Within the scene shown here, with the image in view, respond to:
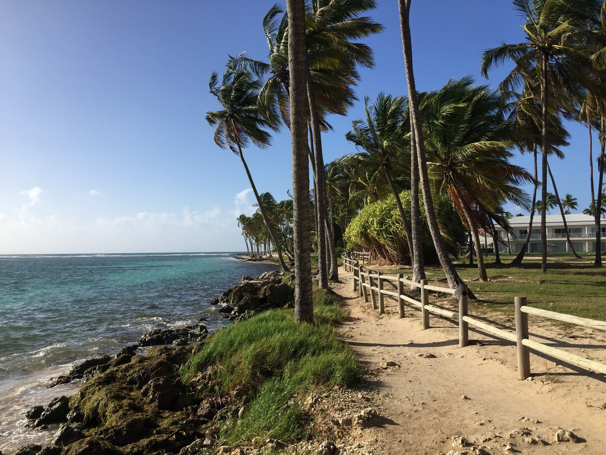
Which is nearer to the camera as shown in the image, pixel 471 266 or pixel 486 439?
pixel 486 439

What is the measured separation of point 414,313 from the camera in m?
10.6

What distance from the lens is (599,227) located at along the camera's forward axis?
22703mm

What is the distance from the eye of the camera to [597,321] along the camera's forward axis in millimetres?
4031

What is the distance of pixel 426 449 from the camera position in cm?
367

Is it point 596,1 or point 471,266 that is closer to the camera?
point 596,1

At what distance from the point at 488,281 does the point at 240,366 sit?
13246mm

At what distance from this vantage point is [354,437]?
156 inches

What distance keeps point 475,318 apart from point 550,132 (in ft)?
68.3

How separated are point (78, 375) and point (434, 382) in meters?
7.44

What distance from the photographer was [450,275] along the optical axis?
1055 cm

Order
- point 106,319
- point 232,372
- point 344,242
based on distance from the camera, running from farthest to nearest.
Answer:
point 344,242 > point 106,319 > point 232,372

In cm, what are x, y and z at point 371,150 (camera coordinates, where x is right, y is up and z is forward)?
(358, 397, 1955)

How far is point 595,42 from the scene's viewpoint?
51.4 feet

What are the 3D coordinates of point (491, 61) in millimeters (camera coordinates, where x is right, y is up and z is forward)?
(9103, 7982, 18172)

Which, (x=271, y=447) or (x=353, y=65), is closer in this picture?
(x=271, y=447)

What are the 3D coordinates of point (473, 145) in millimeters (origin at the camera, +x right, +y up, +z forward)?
(6427, 3085, 14156)

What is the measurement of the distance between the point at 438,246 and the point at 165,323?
10491 millimetres

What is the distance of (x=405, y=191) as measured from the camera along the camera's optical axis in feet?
86.3

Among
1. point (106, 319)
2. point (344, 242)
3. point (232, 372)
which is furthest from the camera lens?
point (344, 242)

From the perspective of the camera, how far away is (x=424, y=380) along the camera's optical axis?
5.58 m

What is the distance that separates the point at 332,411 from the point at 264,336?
2.71 m

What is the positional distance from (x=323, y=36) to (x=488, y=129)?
772cm
